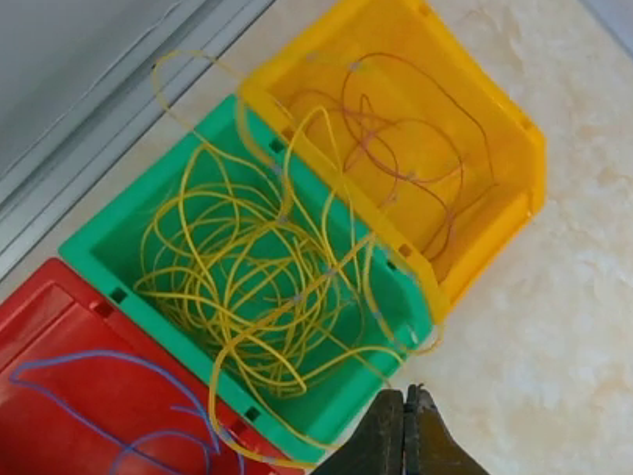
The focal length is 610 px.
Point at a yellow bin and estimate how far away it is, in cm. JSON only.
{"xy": [436, 152], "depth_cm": 43.0}
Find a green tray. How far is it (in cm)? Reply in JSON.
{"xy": [103, 250], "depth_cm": 30.7}
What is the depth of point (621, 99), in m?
0.485
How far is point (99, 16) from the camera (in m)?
0.366
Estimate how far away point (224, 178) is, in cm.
35.2
